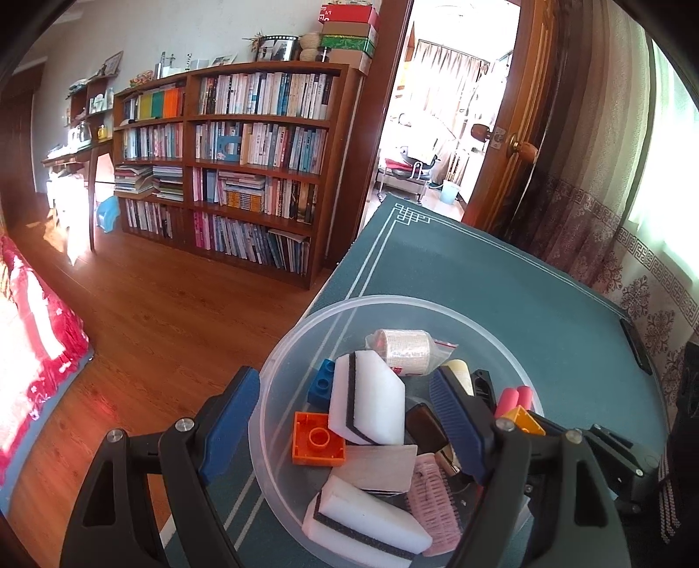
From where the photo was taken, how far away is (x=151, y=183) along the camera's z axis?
1.244 m

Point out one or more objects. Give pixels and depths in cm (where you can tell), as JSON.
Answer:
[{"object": "clear round plastic bowl", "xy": [451, 336]}, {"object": "wooden floor", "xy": [166, 315], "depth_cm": 105.8}]

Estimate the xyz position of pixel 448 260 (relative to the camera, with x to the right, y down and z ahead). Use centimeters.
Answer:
(15.6, -5.7, 37.8)

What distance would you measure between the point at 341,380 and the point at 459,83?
14.459ft

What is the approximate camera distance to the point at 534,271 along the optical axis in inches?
16.81

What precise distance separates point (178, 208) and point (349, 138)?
41.83 inches

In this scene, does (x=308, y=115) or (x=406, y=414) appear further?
(x=308, y=115)

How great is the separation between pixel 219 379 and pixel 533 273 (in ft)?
3.360

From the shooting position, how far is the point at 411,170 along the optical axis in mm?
2559

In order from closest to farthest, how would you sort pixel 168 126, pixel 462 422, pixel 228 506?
pixel 462 422, pixel 228 506, pixel 168 126

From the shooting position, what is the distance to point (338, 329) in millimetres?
217

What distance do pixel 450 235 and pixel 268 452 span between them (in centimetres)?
44.5

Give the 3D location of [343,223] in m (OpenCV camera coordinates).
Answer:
(-0.006, -0.392, 1.355)

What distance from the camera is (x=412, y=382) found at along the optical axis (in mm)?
211

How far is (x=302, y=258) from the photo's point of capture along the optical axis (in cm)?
136.0

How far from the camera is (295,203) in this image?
1.192 meters

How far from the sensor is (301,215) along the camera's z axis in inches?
47.86

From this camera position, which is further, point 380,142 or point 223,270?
point 223,270
